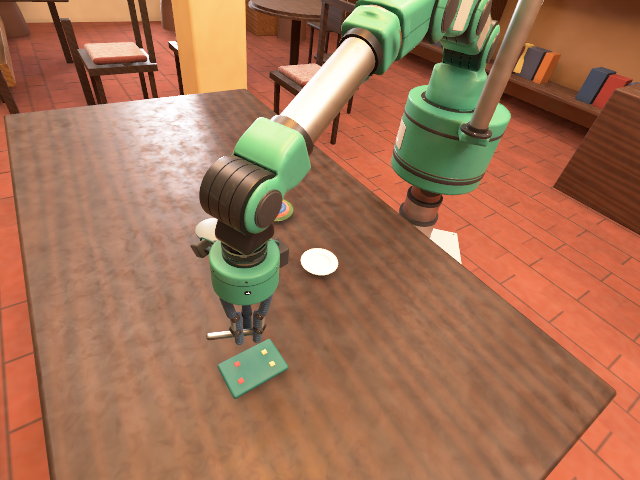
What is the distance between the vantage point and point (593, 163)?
2.691m

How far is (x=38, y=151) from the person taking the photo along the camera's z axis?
121.3 centimetres

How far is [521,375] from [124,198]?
1.139 meters

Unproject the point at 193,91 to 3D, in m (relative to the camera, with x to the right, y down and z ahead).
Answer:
(-0.774, -0.908, 2.216)

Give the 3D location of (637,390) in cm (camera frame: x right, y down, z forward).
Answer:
(144.4, 68.4, 164.7)

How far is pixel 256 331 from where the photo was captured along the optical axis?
24.38 inches

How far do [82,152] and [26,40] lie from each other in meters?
4.427

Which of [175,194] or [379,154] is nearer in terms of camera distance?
[175,194]

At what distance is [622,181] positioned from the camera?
2.578m

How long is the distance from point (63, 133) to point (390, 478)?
1.492 m

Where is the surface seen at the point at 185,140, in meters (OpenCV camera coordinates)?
(-0.512, -0.378, 1.378)

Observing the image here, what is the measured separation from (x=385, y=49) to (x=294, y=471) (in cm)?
68.0

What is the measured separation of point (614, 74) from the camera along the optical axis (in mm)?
3330

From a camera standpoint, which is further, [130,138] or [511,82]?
[511,82]

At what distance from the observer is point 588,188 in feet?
9.079

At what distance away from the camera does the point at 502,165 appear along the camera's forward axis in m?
3.177

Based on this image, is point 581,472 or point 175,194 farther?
point 581,472

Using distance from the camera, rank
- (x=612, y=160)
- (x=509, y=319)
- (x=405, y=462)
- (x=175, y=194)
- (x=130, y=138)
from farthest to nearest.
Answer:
1. (x=612, y=160)
2. (x=130, y=138)
3. (x=175, y=194)
4. (x=509, y=319)
5. (x=405, y=462)

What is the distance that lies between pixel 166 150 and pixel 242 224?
3.436 ft

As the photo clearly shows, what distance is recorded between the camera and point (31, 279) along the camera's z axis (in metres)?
0.826

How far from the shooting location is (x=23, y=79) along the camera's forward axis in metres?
3.399

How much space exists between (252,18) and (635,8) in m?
4.568

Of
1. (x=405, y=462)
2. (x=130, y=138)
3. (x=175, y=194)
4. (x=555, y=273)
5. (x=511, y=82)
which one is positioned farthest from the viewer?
(x=511, y=82)
